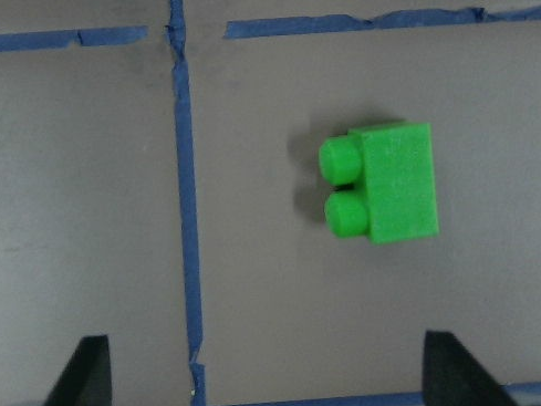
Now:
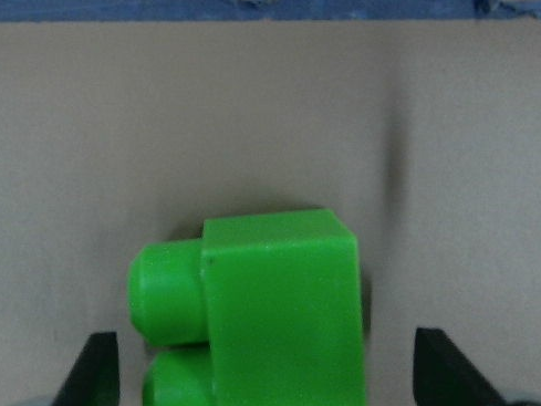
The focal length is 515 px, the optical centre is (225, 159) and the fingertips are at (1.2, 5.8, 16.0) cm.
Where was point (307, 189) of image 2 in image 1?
[397, 109]
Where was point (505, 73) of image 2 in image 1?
[491, 49]
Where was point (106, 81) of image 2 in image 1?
[300, 62]
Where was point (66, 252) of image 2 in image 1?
[279, 146]
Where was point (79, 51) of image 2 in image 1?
[287, 49]
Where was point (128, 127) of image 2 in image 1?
[310, 84]
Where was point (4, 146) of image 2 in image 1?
[251, 96]
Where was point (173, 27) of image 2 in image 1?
[331, 35]
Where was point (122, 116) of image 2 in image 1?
[307, 79]
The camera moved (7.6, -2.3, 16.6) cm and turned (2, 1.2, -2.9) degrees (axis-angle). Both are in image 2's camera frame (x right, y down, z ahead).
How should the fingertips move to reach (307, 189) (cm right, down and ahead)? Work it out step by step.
In image 1: (397, 109)
Lens distortion: small
Corrected for the turn = (397, 109) rotated by (-2, -1.2, 2.9) degrees = (387, 136)
Shift in x = 387 - 307 = 80 px
Pixels from centre = 387 - 225 = 162 px
Depth = (focal length · move right - pixels from centre · move ahead) / shift = (515 · 7.6 - 162 · 16.6) / 80 = (3914 - 2689.2) / 80 = 1224.8 / 80 = 15.3 cm
Right of the camera = (x - centre x) · depth / focal length = (307 - 225) · 15.3 / 515 = 2.4 cm
Down from the camera = (y - centre y) · depth / focal length = (189 - 159) · 15.3 / 515 = 0.9 cm
Offset = (right, down, depth) - fingertips = (2.4, 0.9, 15.3) - (1.2, 5.8, 16.0) = (1.2, -4.9, -0.7) cm
Between the fingers? no
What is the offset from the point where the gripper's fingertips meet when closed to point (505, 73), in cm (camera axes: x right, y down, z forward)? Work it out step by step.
In image 1: (491, 49)
Lens distortion: small
Corrected for the turn = (491, 49) rotated by (-2, -1.2, 2.9) degrees = (481, 82)
Shift in x = 481 - 505 = -24 px
Pixels from centre = 481 - 225 = 256 px
Depth = (focal length · move right - pixels from centre · move ahead) / shift = (515 · 7.6 - 256 · 16.6) / (-24) = (3914 - 4249.6) / (-24) = -335.6 / (-24) = 14.0 cm
Right of the camera = (x - centre x) · depth / focal length = (505 - 225) · 14.0 / 515 = 7.6 cm
Down from the camera = (y - centre y) · depth / focal length = (73 - 159) · 14.0 / 515 = -2.3 cm
Offset = (right, down, depth) - fingertips = (7.6, -2.3, 14.0) - (1.2, 5.8, 16.0) = (6.4, -8.1, -2.0) cm
Between the fingers? no
